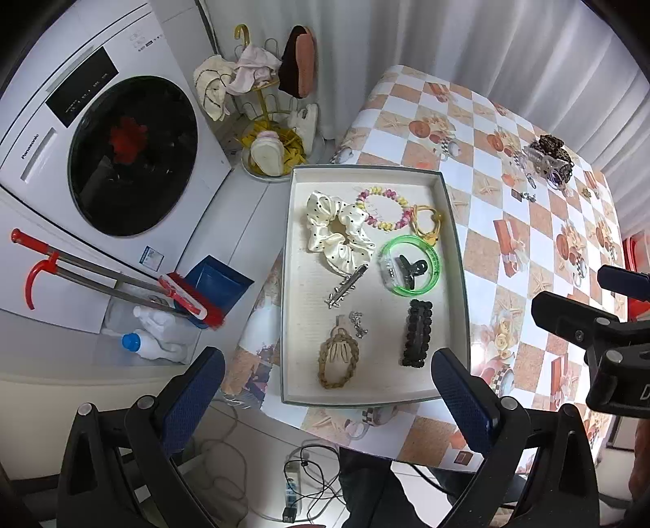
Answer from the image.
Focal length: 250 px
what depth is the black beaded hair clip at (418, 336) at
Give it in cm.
27.5 centimeters.
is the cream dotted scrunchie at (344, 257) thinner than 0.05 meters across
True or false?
false
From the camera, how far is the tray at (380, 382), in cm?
The depth is 26.9 centimeters.
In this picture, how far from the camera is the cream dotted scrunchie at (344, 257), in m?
I'd estimate 0.288 meters.
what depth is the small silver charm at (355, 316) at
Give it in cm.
Around 28.9 centimeters.
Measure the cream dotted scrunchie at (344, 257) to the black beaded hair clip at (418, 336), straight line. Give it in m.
They're about 0.128 meters apart.
